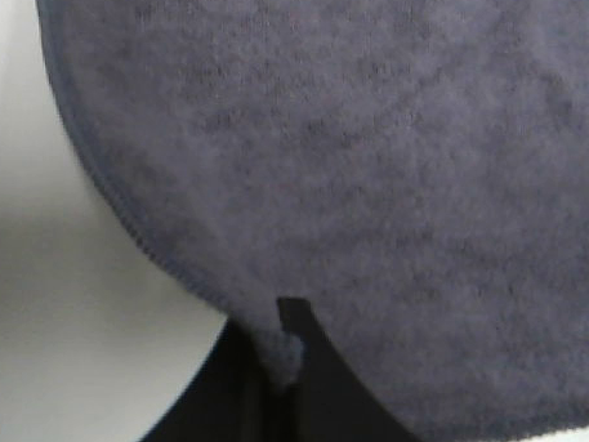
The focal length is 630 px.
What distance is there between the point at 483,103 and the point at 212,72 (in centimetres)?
8.8

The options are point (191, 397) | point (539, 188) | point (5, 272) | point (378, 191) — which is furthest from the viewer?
point (539, 188)

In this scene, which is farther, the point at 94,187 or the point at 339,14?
the point at 339,14

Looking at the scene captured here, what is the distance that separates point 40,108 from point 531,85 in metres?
0.153

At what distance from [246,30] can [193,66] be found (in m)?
0.020

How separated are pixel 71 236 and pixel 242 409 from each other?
90mm

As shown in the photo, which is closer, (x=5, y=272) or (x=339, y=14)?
(x=5, y=272)

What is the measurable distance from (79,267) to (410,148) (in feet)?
0.328

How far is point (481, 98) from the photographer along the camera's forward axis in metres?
0.205

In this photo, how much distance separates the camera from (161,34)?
6.82 inches

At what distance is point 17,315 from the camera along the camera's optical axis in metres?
0.148

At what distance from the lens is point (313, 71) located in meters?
0.186

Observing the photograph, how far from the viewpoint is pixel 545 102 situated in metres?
0.212

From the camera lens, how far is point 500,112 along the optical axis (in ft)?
0.675

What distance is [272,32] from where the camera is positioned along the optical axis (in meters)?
0.184

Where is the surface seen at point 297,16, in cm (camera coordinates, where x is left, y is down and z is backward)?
(-0.1, -6.2, -18.9)

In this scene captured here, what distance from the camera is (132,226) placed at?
0.158 metres

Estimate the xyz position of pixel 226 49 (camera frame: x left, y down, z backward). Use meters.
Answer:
(0.019, -0.049, -0.178)

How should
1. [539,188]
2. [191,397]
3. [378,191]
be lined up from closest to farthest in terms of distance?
[191,397] → [378,191] → [539,188]

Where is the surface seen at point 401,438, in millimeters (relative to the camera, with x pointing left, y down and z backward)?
(-12, 25, -77)

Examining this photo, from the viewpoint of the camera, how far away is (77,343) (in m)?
0.153

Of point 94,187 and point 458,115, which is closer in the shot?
point 94,187

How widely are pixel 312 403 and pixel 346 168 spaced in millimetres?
107
